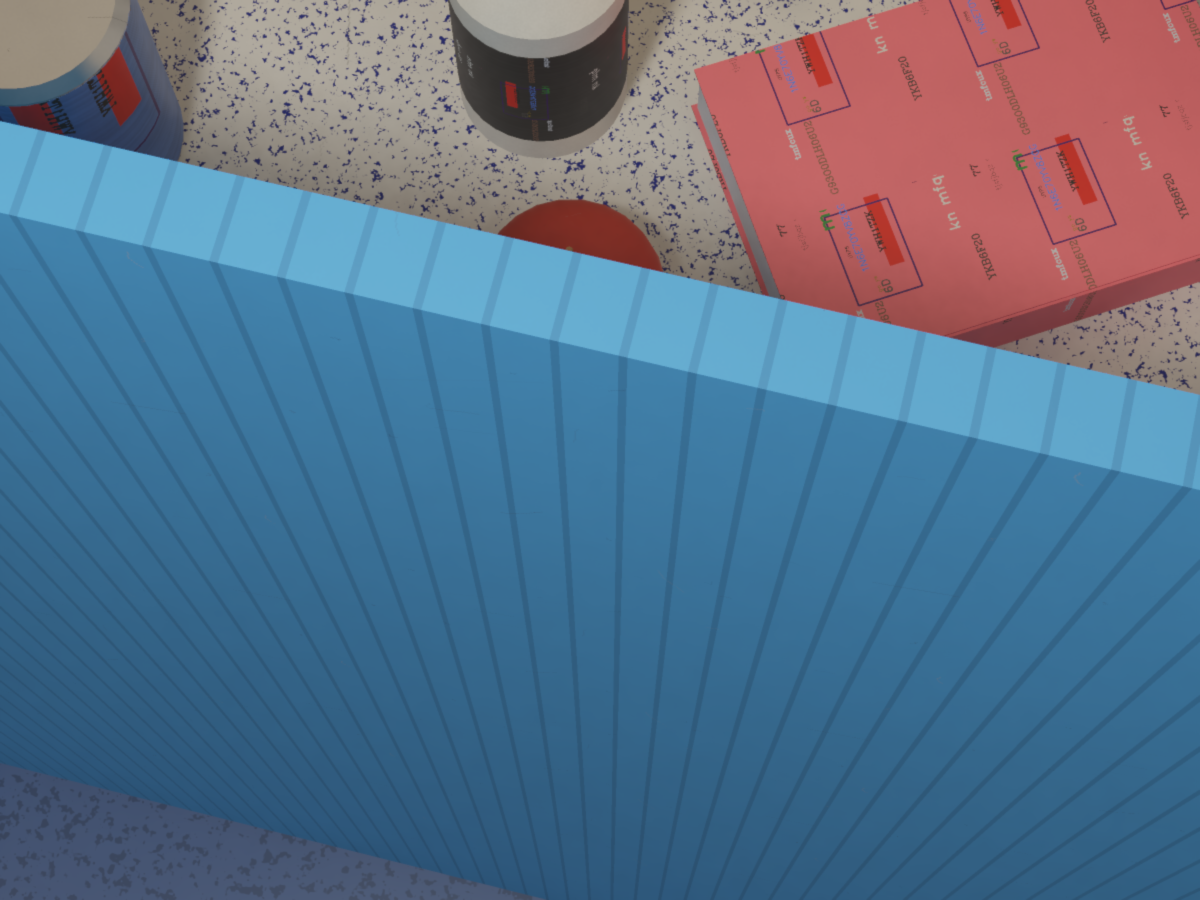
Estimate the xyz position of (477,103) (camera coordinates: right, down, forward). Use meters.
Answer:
(-0.045, -0.128, 0.840)

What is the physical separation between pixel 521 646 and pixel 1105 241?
0.26 m

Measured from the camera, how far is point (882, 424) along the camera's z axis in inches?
18.37

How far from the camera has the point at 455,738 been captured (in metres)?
0.98

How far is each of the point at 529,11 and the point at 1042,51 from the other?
202mm

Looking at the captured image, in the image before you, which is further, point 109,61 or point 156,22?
point 156,22

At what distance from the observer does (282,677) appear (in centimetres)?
93.9

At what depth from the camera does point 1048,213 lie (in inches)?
32.29

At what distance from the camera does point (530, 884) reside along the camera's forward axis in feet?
4.77

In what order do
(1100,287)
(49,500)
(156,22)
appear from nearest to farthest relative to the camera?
(49,500), (1100,287), (156,22)

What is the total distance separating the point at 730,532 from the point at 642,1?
1.205 ft

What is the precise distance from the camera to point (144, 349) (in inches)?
21.43

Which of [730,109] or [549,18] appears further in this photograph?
[730,109]

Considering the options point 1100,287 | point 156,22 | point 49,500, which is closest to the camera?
point 49,500

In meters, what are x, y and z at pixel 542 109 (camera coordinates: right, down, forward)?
(-0.021, -0.123, 0.821)

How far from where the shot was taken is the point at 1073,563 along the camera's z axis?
20.65 inches

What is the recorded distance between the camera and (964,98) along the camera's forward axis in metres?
0.83

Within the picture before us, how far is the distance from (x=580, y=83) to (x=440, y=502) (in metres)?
0.25

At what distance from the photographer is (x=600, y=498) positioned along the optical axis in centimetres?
57.0

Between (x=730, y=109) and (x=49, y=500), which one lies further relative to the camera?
(x=730, y=109)

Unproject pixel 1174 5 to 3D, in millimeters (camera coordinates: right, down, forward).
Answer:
(214, -165, 845)

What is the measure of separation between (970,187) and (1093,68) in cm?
6.7

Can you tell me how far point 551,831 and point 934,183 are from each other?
1.610 feet
